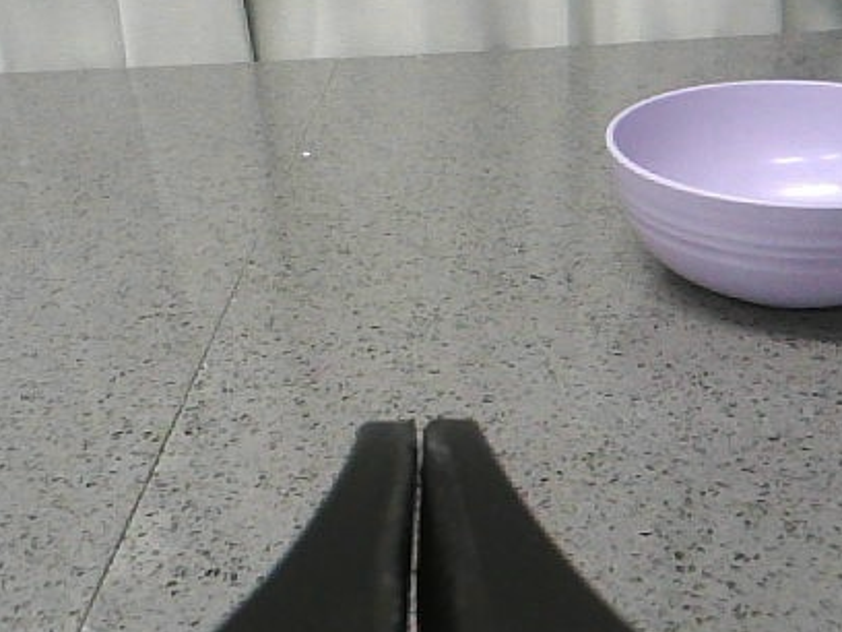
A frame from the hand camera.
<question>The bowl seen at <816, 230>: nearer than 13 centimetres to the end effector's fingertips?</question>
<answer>Nope.</answer>
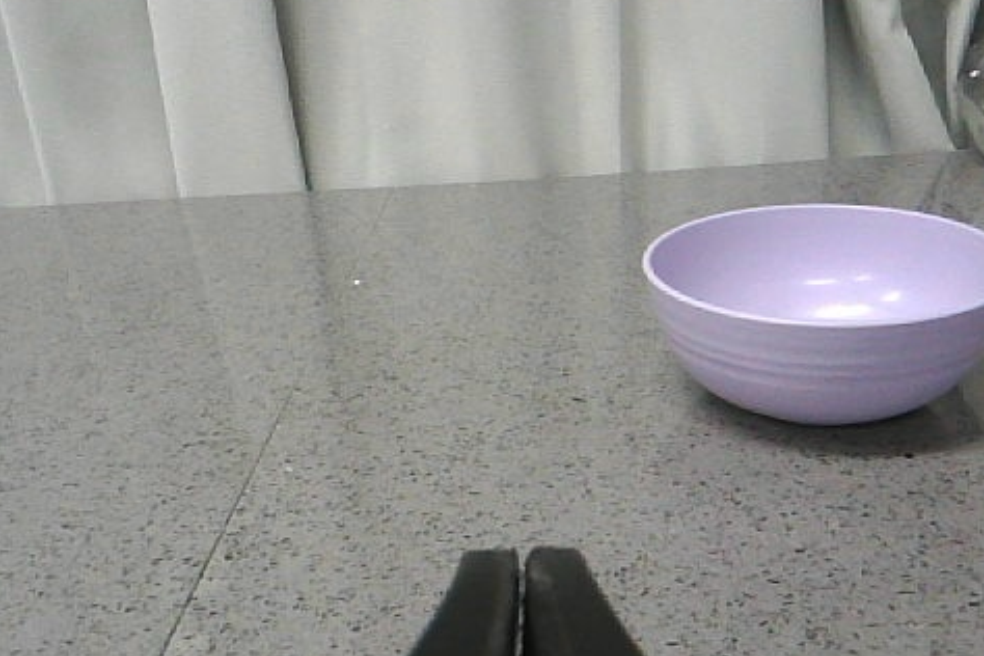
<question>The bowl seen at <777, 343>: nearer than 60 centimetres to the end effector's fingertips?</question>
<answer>Yep.</answer>
